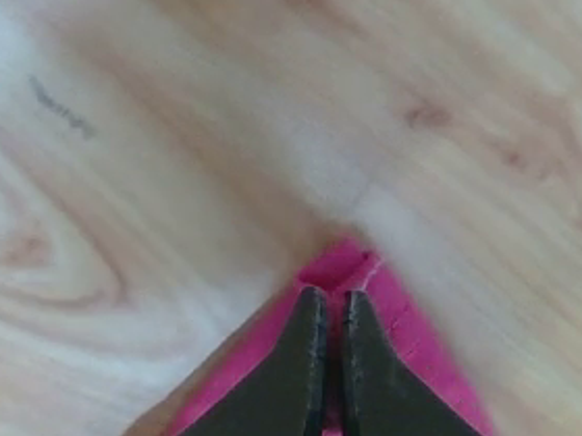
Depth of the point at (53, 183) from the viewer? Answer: About 144 millimeters from the camera.
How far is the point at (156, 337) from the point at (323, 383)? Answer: ~63 millimeters
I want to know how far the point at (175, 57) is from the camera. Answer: Depth: 141 millimeters.
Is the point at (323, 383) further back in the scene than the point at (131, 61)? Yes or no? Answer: no
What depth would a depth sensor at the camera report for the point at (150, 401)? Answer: The point at (150, 401) sits about 165 millimeters away.
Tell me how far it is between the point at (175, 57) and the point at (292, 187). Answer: ~33 millimeters
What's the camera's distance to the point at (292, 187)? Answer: About 154 millimeters.
